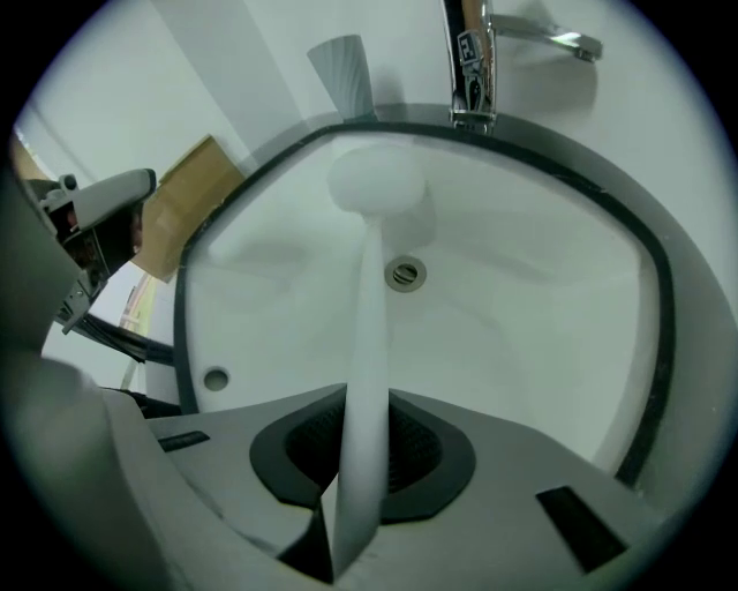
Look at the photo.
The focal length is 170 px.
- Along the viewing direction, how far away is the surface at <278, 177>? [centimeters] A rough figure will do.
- Roughly 23 cm.
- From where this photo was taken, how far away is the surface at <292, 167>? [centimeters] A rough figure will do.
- Roughly 24 cm from the viewpoint.
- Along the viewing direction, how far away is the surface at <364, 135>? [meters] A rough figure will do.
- Roughly 0.20 m from the viewpoint.
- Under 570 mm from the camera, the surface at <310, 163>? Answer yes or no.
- yes
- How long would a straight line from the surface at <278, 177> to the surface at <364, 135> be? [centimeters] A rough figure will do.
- Around 15 cm, point to point.
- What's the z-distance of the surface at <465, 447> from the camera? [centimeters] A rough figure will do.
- 4 cm or so.
